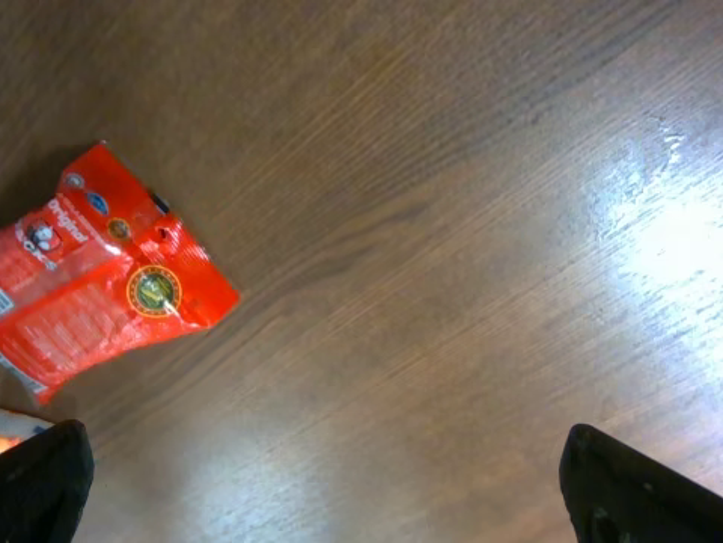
- Would a person facing the camera need to reach to their left to get the white barcode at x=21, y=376?
- no
- Which way should the gripper move sideways to back away from the red pouch, right or left, from the camera's view?
- right
- Which way should the gripper drift, left or right, to steer clear of the white barcode?
- right
